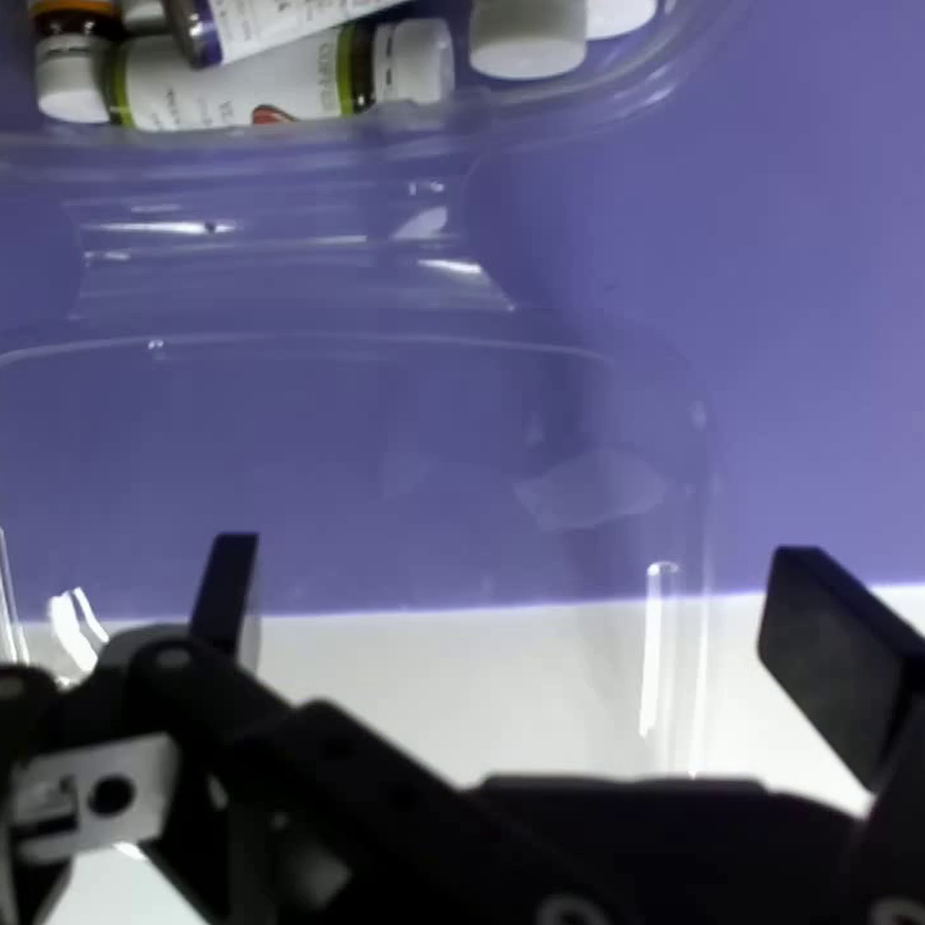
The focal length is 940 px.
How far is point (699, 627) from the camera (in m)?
0.214
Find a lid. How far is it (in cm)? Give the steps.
Location: (505, 55)
Edges: (469, 39), (586, 39)
Span in pixels = 586 − 469 = 117 px
True span ≈ 2.2 cm
Distance = focal length × true span / span in pixels = 940 × 2.2 / 117 = 17.7 cm
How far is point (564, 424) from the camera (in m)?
0.219
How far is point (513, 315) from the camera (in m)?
0.221
